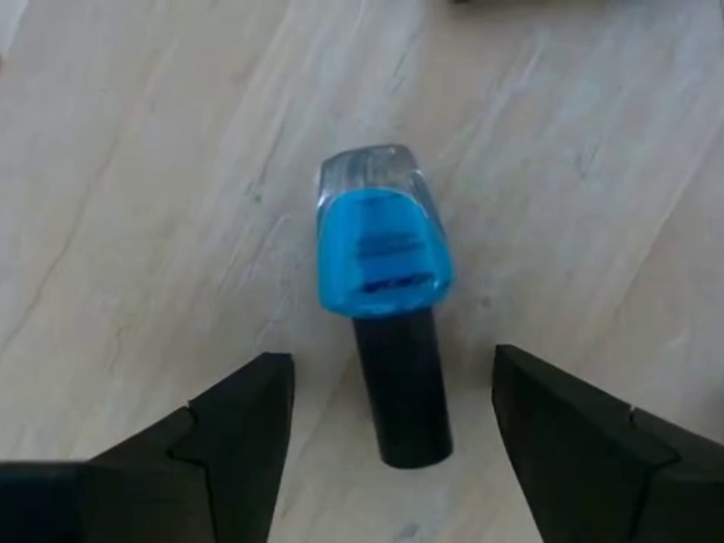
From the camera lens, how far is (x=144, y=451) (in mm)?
59

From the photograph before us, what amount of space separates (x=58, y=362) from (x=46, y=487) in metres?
0.081

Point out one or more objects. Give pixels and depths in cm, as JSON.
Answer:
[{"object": "blue nail polish bottle", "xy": [382, 272], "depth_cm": 8.8}]

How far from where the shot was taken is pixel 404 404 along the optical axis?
0.300 feet

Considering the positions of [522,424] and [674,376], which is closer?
[522,424]

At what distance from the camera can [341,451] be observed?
4.34 inches

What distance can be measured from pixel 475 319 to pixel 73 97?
9.7 centimetres

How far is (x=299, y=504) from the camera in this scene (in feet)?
0.364

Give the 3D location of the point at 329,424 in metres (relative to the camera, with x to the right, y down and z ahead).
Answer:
(-0.007, 0.034, 0.109)

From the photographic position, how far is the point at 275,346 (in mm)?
107

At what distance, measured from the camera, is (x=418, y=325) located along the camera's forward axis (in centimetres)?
9.1

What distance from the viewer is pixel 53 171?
9.9 cm

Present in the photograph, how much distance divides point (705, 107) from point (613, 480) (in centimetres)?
8.6

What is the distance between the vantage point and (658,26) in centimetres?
10.5

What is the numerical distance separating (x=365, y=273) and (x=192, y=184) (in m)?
0.043

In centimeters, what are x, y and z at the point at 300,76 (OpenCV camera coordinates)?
(-1.3, -4.0, 10.1)
